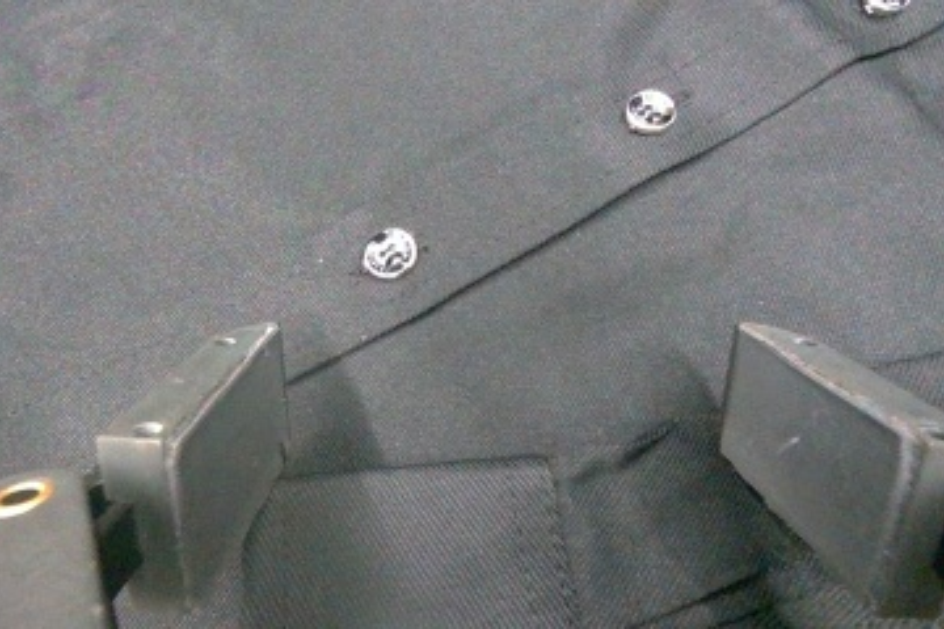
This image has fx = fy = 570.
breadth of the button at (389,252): 1.1 cm
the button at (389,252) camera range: 11.7 cm
